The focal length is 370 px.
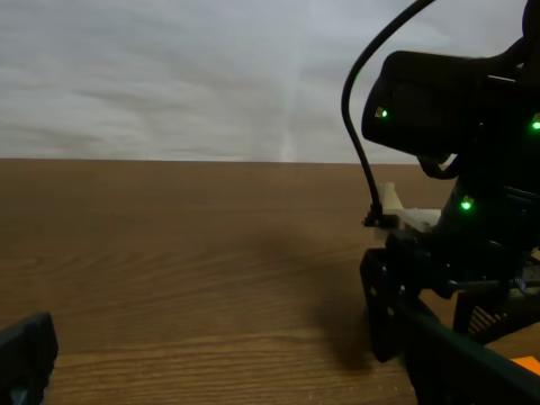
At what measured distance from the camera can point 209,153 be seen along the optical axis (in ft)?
2.12

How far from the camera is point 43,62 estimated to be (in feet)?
1.62

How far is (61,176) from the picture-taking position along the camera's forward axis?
51.8 centimetres

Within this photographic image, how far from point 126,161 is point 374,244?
16.17 inches

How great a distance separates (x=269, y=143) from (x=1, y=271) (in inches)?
18.28

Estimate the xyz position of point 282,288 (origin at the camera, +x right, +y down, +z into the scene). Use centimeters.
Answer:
(1.3, 9.0, 38.8)

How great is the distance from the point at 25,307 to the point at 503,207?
0.38 metres

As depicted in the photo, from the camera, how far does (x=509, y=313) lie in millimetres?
252

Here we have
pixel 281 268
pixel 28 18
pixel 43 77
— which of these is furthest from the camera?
pixel 43 77

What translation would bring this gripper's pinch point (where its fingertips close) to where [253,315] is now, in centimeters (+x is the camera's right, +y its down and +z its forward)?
(-0.5, 7.2, 25.2)

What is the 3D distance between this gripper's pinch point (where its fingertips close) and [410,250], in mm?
209

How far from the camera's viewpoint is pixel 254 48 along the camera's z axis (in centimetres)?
57.8

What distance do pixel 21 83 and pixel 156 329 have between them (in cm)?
43.4

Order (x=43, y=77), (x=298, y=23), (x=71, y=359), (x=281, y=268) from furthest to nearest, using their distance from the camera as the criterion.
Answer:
(x=298, y=23), (x=43, y=77), (x=281, y=268), (x=71, y=359)

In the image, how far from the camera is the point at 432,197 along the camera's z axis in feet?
2.15

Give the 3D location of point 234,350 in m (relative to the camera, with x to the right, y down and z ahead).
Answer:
(-0.030, 0.126, 0.308)

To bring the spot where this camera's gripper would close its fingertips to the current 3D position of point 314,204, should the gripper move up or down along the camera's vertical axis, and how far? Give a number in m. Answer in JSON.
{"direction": "up", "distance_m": 0.033}

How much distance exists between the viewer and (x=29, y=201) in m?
0.45

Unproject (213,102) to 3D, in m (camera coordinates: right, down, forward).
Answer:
(-0.095, -0.166, 0.603)

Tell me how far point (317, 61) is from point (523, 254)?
0.47 m

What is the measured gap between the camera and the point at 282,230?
19.19 inches

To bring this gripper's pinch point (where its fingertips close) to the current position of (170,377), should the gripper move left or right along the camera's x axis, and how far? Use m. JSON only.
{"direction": "left", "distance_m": 0.066}

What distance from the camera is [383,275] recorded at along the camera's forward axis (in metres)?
0.28

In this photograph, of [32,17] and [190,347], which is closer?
[190,347]

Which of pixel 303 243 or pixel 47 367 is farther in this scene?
pixel 303 243

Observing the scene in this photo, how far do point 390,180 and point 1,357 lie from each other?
687mm

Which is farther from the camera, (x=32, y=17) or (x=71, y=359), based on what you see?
(x=32, y=17)
